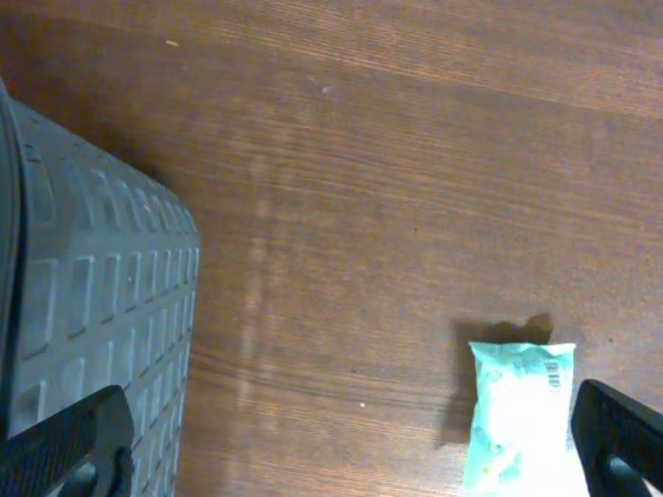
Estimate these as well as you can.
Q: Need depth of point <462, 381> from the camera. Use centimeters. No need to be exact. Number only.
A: 36
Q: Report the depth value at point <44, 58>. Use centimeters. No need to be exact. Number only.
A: 37
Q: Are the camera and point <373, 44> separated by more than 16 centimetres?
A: Yes
